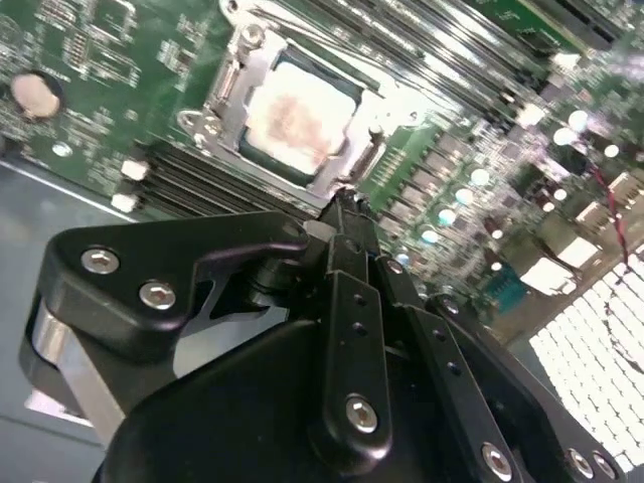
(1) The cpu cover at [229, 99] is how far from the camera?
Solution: about 18.3 cm
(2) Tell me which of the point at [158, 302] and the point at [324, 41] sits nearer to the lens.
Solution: the point at [158, 302]
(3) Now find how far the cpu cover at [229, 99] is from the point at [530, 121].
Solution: about 13.4 cm
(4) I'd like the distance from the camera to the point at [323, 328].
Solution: about 8.2 cm
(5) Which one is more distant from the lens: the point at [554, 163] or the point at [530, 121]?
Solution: the point at [554, 163]
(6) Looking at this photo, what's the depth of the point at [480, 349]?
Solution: about 10.2 cm
